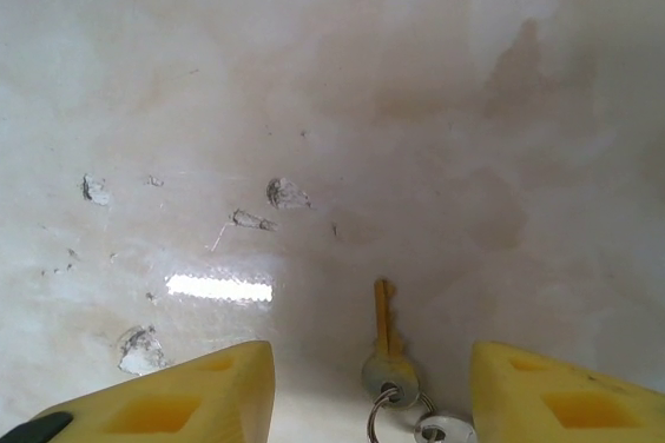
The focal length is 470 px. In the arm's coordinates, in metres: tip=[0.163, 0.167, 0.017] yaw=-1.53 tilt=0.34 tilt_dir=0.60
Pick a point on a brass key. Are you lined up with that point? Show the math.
Brass key: pixel (384, 330)
Going straight down, the gripper lands at: (380, 339)
Offset right in the picture ≈ 0.001 m
Offset up in the picture ≈ 0.003 m
Picture right, in the arm's axes = (cos(yaw), sin(yaw)) = (cos(-1.53), sin(-1.53)) = (0.041, -0.999)
Picture up, in the arm's axes = (-sin(yaw), cos(yaw)) = (0.999, 0.041)
Move = offset right × picture right + offset up × picture up = 0.001 × (0.041, -0.999) + 0.003 × (0.999, 0.041) = (0.003, -0.001) m
New position = tip + move = (0.163, 0.167) + (0.003, -0.001) = (0.166, 0.166) m
Distance to move = √(0.003² + (-0.001)²) = 0.003 m
Lined up (within 0.02 m)? 0.003 < 0.02, so yes
